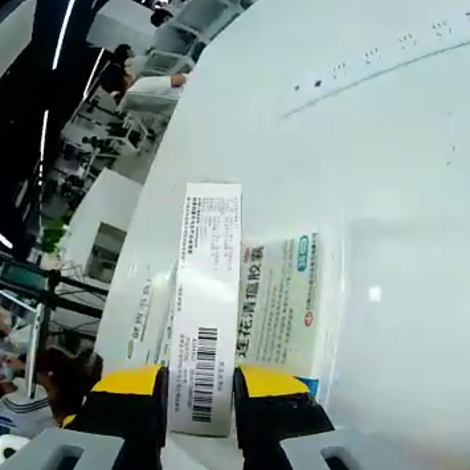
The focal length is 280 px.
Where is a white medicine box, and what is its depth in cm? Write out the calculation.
Position in the image: (203, 302)
Opposite edges: (173, 307), (238, 311)
Size in pixels = sqrt((238 - 173)^2 + (311 - 307)^2) = 65 px
Actual size ≈ 2.7 cm
Depth = focal length * actual size / size in pixels = 280 * 2.7 / 65 = 11.6 cm
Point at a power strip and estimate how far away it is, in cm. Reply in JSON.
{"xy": [396, 47], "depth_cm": 16.5}
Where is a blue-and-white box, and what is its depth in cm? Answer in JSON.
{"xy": [277, 305], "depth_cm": 16.5}
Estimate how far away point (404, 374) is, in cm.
11.0
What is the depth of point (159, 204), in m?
0.535
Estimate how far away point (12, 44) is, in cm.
203.6
